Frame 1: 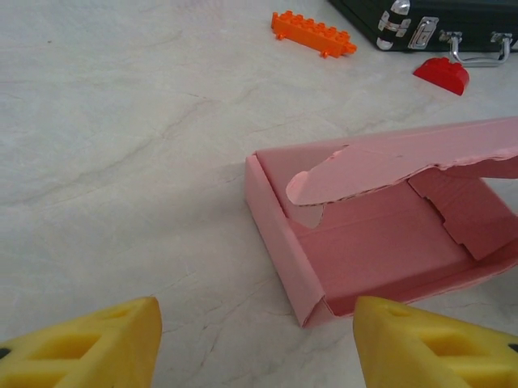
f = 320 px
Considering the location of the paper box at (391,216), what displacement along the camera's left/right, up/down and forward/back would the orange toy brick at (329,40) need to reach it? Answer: right: 11 millimeters, then down: 210 millimeters, then back: 153 millimeters
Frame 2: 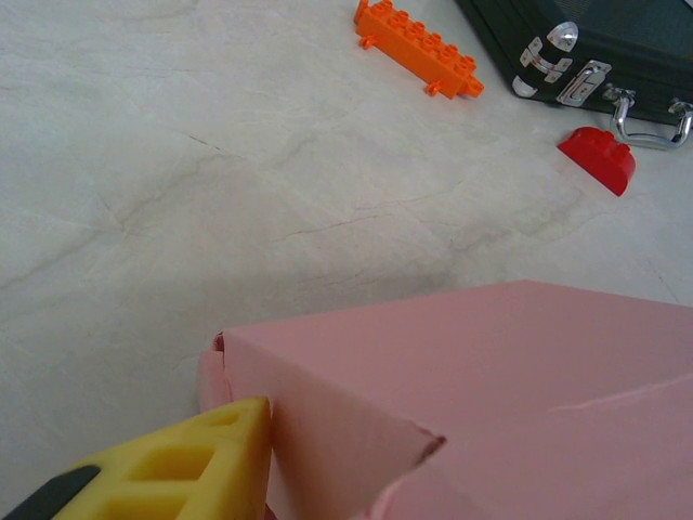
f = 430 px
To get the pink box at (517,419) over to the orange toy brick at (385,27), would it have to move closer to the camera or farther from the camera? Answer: farther
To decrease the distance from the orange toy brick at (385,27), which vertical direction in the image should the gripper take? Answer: up
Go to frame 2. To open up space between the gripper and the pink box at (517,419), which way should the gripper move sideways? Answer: left
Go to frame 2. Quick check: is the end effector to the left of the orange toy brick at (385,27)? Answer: yes
